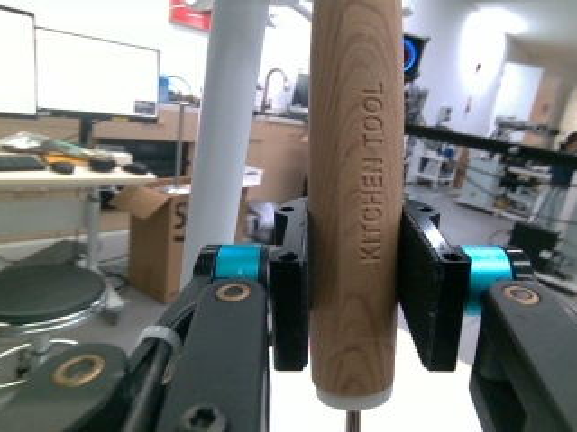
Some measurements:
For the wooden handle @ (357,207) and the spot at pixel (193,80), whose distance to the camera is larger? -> Between the spot at pixel (193,80) and the wooden handle @ (357,207), the one that lies farther from the camera is the spot at pixel (193,80).
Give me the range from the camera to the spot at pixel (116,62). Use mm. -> From where the picture was taken, the spot at pixel (116,62) is about 1650 millimeters away.
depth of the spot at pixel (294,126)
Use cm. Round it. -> Seen from the camera, the spot at pixel (294,126) lies at a depth of 325 centimeters.
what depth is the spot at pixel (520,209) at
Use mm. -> Measured from the camera, the spot at pixel (520,209) is 4481 millimeters away.
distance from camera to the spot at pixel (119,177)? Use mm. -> The estimated depth of the spot at pixel (119,177) from the camera is 1448 millimeters.
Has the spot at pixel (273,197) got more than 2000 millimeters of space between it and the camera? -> Yep
